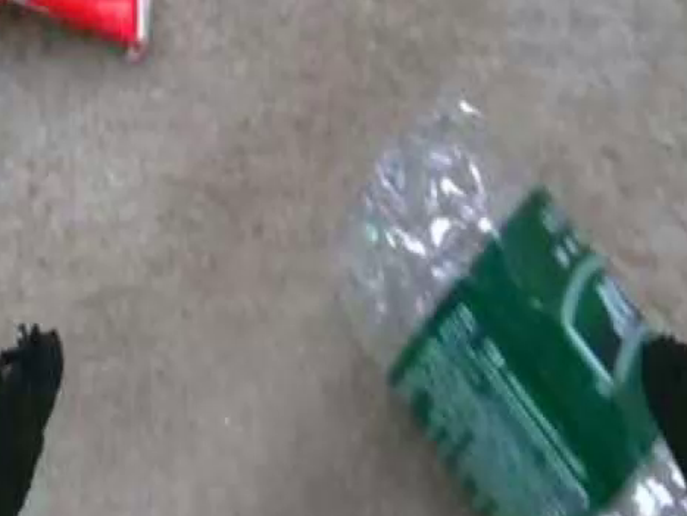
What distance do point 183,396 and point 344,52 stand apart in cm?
10.9

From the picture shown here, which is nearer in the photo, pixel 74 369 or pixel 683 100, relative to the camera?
pixel 74 369

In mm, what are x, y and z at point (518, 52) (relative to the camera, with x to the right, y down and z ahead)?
(62, -54, 267)

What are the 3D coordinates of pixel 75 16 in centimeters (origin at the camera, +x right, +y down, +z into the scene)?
(-9.0, -6.0, 24.1)

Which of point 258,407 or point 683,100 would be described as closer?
point 258,407

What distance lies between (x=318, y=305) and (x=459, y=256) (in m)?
0.065

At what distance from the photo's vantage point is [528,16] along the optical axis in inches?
10.70

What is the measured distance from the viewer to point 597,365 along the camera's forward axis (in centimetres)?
16.9

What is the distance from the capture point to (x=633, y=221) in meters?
0.250

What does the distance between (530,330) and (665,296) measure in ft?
0.313

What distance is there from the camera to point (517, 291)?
0.173 meters

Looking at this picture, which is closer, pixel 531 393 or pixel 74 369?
pixel 531 393

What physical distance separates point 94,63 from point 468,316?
15.6cm

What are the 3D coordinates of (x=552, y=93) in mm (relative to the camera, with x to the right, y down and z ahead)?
(73, -43, 263)

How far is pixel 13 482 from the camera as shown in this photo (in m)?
0.098

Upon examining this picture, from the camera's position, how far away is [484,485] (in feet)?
0.582

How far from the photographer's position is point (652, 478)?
17.6 centimetres

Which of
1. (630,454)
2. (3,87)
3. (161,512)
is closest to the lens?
(630,454)

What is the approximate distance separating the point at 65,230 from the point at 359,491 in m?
0.116

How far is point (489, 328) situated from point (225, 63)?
0.131 metres

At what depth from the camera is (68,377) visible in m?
0.219

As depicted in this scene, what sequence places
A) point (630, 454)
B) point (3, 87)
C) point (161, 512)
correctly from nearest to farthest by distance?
point (630, 454)
point (161, 512)
point (3, 87)

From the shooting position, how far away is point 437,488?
21.8 centimetres
